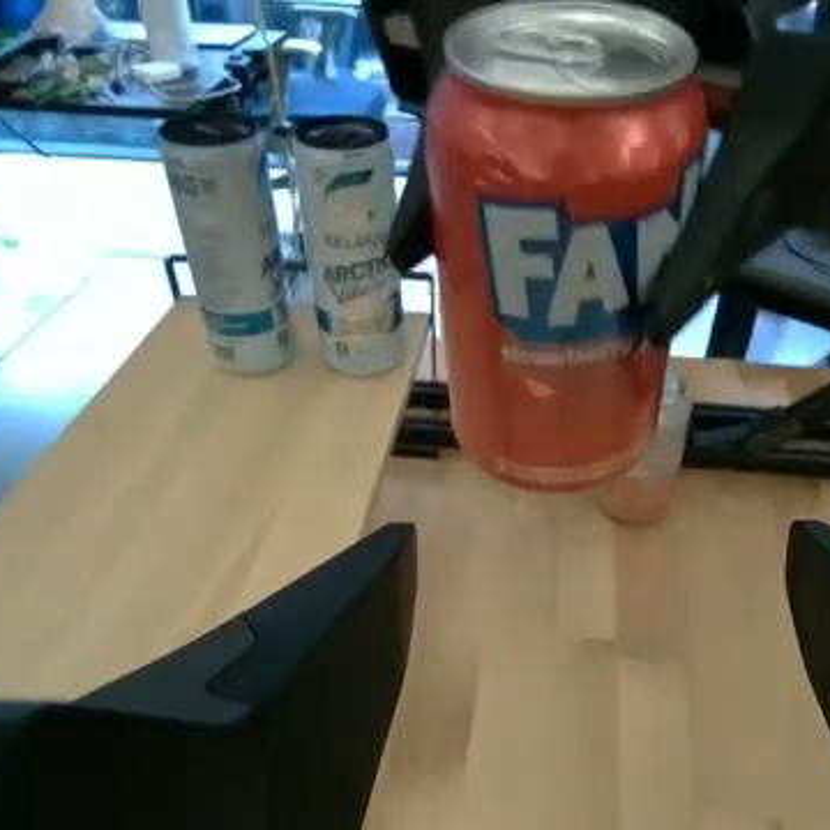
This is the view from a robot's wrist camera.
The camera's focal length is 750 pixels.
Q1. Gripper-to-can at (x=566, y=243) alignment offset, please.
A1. left: 0.1 inches; up: 1.5 inches

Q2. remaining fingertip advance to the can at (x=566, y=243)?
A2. 2.6 inches

